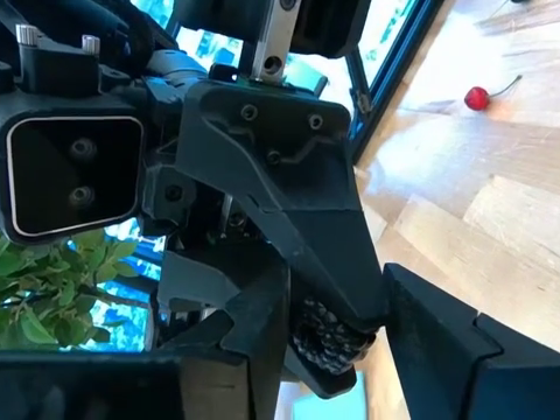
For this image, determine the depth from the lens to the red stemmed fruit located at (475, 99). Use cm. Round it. Approximately 36 cm.
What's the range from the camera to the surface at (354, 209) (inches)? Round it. Its depth is about 5 in.
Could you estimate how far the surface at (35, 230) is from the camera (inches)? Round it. Somewhere near 5 in.
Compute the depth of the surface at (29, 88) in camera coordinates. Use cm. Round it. Somewhere near 13 cm.
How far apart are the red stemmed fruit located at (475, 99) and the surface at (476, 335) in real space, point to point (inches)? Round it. It's about 14 in.
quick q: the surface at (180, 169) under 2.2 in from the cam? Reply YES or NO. NO
